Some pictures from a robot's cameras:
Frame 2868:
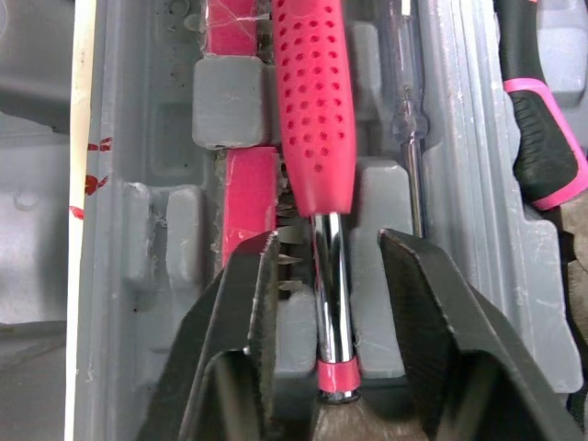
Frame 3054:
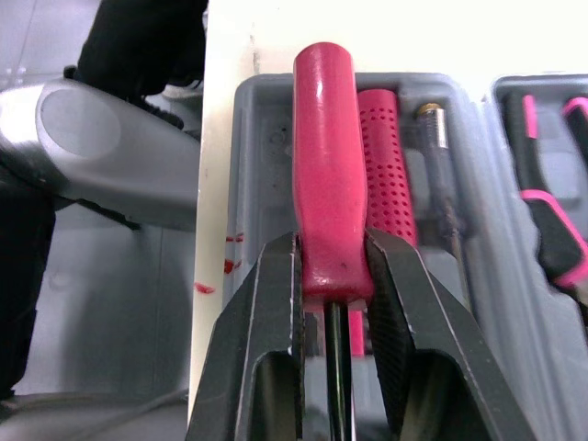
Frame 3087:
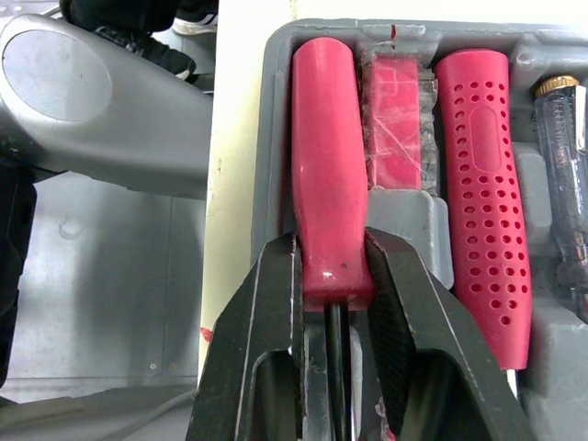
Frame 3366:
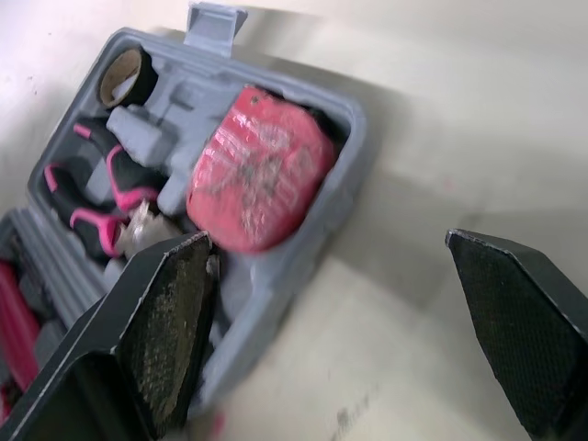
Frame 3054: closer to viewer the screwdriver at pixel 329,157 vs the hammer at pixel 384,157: screwdriver
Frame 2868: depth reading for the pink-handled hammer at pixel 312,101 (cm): 10.2
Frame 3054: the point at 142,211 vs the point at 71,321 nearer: point at 142,211
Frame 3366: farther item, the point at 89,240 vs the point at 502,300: point at 89,240
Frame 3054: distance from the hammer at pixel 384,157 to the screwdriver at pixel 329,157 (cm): 8.3
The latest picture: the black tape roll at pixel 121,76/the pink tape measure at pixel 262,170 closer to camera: pink tape measure
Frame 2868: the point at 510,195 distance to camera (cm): 11.1
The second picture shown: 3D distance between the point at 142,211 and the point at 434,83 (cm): 25.9
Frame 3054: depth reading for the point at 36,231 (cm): 26.5
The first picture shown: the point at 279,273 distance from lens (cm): 10.9
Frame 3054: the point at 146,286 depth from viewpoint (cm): 86.4
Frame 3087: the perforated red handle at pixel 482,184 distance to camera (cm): 10.6
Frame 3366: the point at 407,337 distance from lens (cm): 10.2
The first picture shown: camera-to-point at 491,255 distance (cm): 10.8
